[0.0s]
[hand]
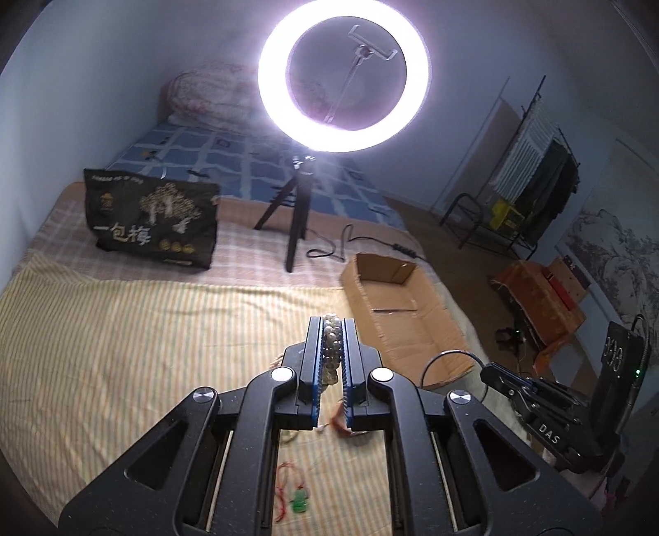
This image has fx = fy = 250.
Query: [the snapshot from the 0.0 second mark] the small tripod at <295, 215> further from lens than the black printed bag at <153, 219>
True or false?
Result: true
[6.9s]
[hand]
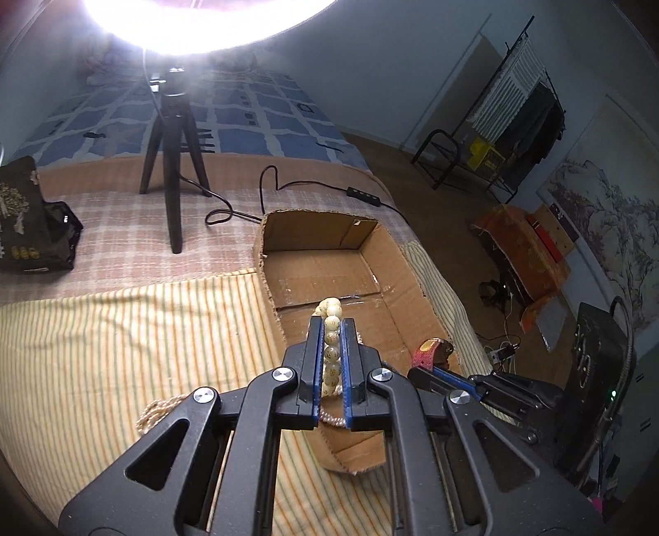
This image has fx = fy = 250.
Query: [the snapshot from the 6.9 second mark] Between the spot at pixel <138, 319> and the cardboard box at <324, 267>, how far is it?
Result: roughly 23 centimeters
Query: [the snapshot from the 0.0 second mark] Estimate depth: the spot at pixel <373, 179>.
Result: roughly 191 centimeters
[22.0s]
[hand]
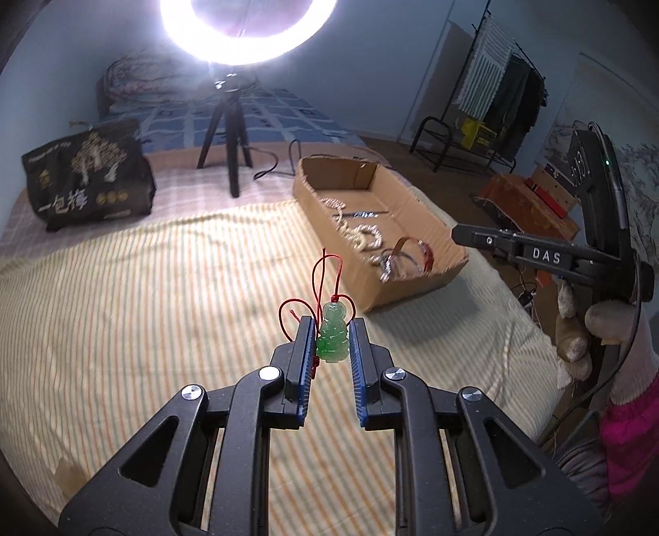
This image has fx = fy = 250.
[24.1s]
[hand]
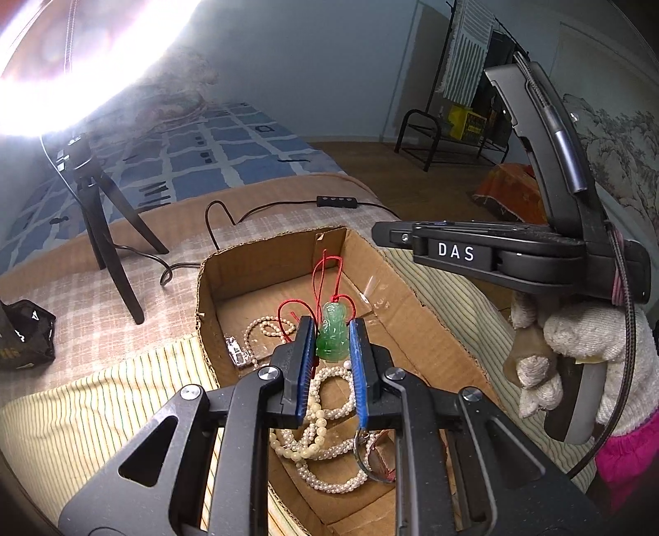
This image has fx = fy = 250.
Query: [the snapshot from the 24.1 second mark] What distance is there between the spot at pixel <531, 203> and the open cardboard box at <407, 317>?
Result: roughly 142 centimeters
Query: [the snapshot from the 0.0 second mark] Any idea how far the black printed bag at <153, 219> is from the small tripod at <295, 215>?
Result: roughly 24 centimeters
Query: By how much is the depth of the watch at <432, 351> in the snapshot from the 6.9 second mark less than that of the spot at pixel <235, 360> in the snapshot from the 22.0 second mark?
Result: 3 centimeters
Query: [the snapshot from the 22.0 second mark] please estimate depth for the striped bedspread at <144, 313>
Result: roughly 21 centimeters
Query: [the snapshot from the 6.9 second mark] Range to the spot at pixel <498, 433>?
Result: roughly 5 centimeters
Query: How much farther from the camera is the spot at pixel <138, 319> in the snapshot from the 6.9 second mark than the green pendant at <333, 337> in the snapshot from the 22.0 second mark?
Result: 7 centimeters
